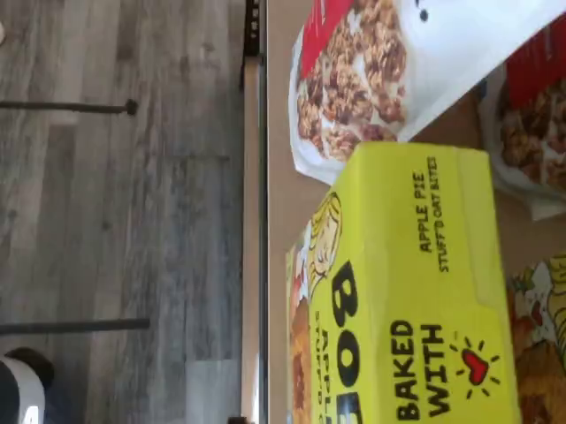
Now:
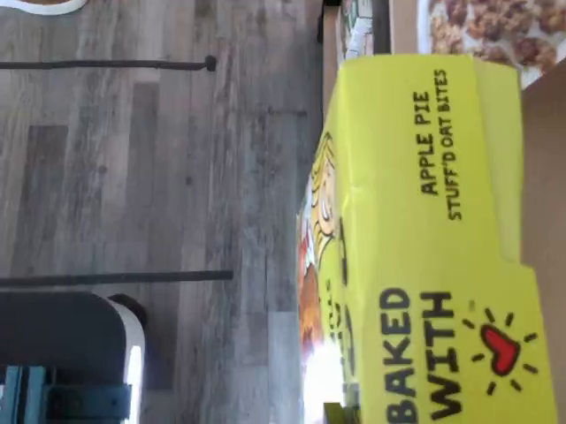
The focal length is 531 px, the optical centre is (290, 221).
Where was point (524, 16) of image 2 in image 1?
[366, 105]
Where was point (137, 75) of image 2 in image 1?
[53, 118]
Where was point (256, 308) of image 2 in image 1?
[174, 358]
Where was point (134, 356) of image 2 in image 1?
[30, 416]
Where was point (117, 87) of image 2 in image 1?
[31, 130]
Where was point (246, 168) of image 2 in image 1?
[166, 212]
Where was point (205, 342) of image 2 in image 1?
[118, 395]
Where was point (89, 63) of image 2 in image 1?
[3, 104]
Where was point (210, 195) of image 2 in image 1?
[127, 241]
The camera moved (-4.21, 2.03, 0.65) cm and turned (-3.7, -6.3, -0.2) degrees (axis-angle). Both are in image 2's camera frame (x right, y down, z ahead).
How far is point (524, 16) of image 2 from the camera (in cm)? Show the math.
In image 1: (366, 105)
Lens distortion: small
Without the rotation = (366, 105) rotated by (3.7, 6.3, 0.2) degrees = (429, 66)
Disparity in x = 429 - 524 = -95 px
Pixels from centre = 429 - 290 = 139 px
Depth = (focal length * move right - pixels from centre * move ahead) / disparity = (531 * (-4.21) - 139 * 0.65) / (-95) = (-2235.51 - 90.35) / (-95) = -2325.86 / (-95) = 24.5 cm
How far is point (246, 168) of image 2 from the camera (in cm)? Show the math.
In image 1: (166, 212)
Lens distortion: small
Without the rotation = (166, 212) rotated by (3.7, 6.3, 0.2) degrees = (226, 178)
Disparity in x = 226 - 246 = -20 px
Pixels from centre = 226 - 290 = -64 px
Depth = (focal length * move right - pixels from centre * move ahead) / disparity = (531 * (-4.21) - (-64) * 0.65) / (-20) = (-2235.51 - (-41.6)) / (-20) = -2193.91 / (-20) = 109.7 cm
